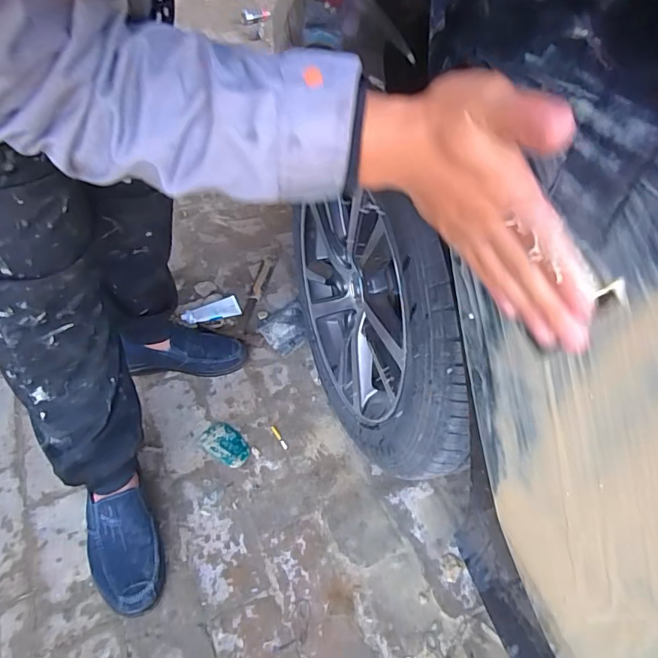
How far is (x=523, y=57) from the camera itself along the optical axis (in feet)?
0.942

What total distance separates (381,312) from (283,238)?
69.0 centimetres

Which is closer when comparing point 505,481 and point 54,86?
point 54,86

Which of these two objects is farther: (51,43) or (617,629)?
(617,629)

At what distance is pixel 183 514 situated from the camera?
82.1cm

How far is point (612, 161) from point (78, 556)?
865mm

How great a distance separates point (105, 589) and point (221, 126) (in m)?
0.697

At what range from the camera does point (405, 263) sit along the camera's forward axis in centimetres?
55.8

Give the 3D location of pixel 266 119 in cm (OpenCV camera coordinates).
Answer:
(-4.2, -13.6, 30.3)

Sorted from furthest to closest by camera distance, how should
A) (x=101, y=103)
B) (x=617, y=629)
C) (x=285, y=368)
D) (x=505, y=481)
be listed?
(x=285, y=368), (x=505, y=481), (x=617, y=629), (x=101, y=103)

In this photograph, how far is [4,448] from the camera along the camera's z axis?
2.828 feet

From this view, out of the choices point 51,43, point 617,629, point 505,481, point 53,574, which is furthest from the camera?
point 53,574

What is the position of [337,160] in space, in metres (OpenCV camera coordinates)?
(0.005, -0.114, 0.317)

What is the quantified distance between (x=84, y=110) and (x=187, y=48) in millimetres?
79

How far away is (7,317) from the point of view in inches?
20.63

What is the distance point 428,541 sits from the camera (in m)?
0.835

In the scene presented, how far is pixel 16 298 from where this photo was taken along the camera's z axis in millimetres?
501

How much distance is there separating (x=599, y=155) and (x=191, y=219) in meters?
1.296

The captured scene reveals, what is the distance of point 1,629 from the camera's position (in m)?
0.673

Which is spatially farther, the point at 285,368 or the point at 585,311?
the point at 285,368

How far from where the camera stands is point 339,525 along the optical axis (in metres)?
0.837

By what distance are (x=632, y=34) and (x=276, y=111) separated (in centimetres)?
19.6

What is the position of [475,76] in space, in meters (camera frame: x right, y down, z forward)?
(0.084, -0.147, 0.276)
